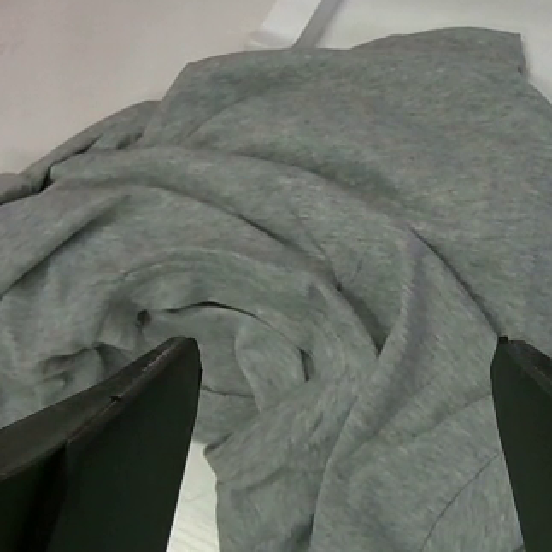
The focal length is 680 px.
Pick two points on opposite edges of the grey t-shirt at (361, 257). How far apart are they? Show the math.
True size: about 29.2 cm
Endpoints: (212, 466), (517, 39)
Size in the image = sqrt((517 - 212)^2 + (466 - 39)^2) = 525 px
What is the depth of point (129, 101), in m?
0.46
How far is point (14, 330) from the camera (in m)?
0.35
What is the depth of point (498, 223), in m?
0.32
